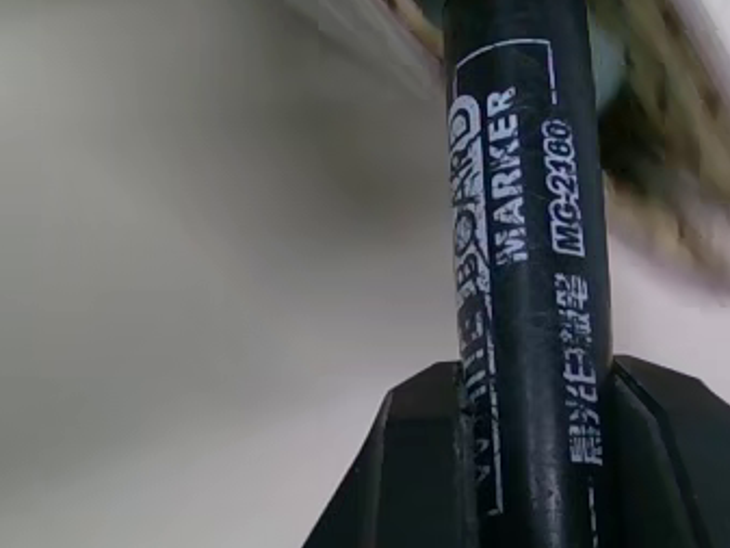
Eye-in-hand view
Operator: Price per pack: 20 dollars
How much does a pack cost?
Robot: 20 dollars
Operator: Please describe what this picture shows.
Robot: A dark whiteboard marker with worn white lettering is between two black gripper fingers, with a pale surface and a blurry brownish patterned object behind it.
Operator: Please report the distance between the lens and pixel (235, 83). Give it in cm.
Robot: 18.2 centimetres.
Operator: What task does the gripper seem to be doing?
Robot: It seems to be holding or picking up a marker.
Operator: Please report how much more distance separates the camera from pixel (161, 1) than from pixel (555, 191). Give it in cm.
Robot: 8.9 centimetres.
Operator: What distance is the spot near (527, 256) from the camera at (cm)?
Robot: 8.9 centimetres.
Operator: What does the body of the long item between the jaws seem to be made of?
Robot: It seems to be made of plastic.
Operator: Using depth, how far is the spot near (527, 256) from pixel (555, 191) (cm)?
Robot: 0.8 centimetres.
